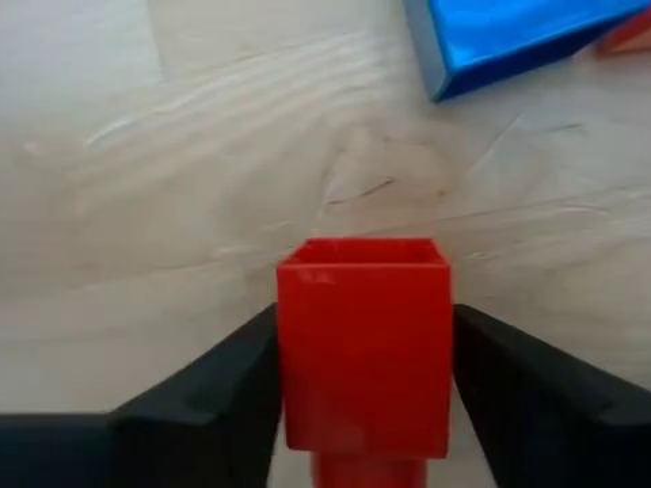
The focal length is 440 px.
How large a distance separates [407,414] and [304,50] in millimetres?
85

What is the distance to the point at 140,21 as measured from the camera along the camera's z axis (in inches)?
4.43

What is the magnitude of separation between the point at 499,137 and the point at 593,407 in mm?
66

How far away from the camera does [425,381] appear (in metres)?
0.080

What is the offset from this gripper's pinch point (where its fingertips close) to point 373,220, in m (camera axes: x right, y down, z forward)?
(0.002, -0.026, 0.002)

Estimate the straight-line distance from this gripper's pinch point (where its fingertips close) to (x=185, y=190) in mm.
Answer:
60

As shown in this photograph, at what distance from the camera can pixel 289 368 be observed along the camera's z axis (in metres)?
0.082

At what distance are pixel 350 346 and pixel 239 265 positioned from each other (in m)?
0.050

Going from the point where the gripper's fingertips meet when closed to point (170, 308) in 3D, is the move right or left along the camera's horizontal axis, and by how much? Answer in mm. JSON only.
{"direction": "left", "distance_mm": 54}

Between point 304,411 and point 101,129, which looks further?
point 101,129

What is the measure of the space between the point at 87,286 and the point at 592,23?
0.453 feet

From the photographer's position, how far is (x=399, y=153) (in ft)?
0.352

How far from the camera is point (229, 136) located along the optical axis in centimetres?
11.3

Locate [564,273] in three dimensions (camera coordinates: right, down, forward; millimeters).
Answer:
(58, 7, 105)

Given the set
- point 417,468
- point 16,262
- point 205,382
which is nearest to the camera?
point 205,382

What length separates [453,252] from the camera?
0.358ft

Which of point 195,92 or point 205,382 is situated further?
point 195,92

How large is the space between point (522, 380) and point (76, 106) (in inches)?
4.97

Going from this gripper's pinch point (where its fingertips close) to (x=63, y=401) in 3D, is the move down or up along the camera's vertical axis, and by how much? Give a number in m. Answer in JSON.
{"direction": "down", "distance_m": 0.030}

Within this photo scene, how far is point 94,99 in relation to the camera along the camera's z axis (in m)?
0.118

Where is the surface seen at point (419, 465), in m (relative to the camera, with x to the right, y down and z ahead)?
(0.019, 0.044, 0.087)

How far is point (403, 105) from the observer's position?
0.345 feet

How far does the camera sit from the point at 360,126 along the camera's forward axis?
4.24 inches

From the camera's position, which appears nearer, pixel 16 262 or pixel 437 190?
pixel 437 190

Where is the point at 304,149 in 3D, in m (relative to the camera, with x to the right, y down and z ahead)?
(-0.005, -0.024, 0.111)

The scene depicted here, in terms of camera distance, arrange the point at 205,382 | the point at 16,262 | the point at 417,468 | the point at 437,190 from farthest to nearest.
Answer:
the point at 16,262 → the point at 437,190 → the point at 417,468 → the point at 205,382

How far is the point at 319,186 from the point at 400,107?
0.027 metres
